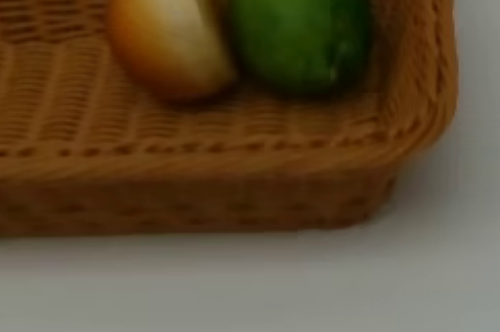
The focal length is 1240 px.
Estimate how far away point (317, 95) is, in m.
0.580
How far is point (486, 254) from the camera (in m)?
0.524
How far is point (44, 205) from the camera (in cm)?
52.4
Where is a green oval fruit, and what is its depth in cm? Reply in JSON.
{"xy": [300, 5], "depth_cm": 54.7}
